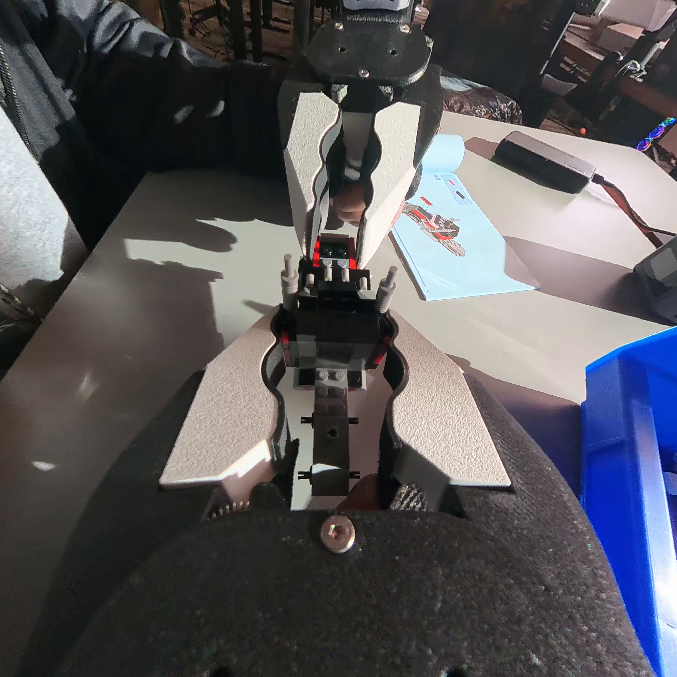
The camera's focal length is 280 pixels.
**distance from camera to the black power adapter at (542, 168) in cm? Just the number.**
39.3

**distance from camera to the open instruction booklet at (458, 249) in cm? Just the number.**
28.4

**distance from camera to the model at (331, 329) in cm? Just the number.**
11.3

